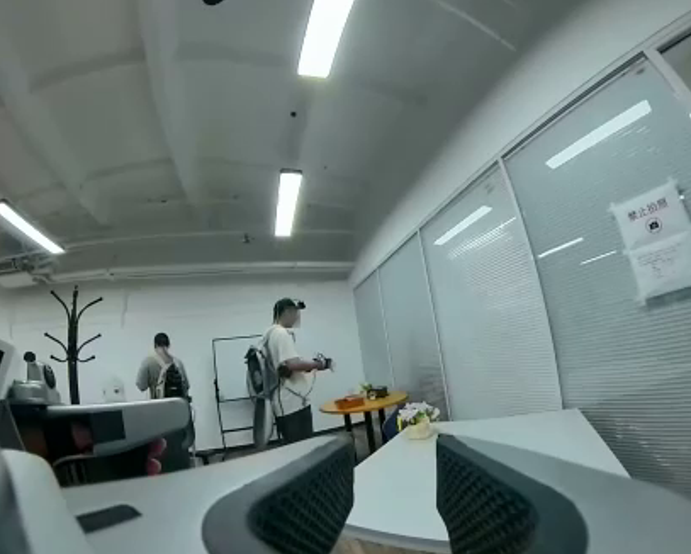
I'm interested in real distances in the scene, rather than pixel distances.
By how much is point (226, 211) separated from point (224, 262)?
0.981 meters

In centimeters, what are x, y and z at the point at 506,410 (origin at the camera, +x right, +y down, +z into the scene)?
(113.0, 93.9, 143.1)

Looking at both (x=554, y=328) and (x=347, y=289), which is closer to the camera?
(x=554, y=328)

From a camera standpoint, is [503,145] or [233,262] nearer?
[503,145]

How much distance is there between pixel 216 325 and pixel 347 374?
2424 mm

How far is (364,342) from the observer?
434.6 centimetres

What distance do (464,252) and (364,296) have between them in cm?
249.4

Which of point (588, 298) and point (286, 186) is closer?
point (588, 298)

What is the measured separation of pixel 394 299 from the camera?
10.482 feet

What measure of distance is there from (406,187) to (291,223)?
1.469m

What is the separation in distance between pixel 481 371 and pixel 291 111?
10.725ft

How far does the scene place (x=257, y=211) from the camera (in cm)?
456.2

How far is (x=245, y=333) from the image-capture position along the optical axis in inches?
168.96

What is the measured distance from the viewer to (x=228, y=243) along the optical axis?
4529mm

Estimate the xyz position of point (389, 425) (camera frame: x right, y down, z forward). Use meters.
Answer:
(0.347, 1.274, 1.948)

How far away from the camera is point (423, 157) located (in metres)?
2.522

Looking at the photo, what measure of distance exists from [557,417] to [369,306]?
324.0cm

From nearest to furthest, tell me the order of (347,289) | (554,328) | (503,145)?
(554,328)
(503,145)
(347,289)

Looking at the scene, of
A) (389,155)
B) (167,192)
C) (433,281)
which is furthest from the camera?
(167,192)

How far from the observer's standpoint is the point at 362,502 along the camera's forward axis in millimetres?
663

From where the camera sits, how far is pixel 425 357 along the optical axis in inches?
98.06

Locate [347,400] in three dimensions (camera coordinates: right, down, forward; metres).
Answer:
(-0.014, 1.358, 2.652)

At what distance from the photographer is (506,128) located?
1.484 m
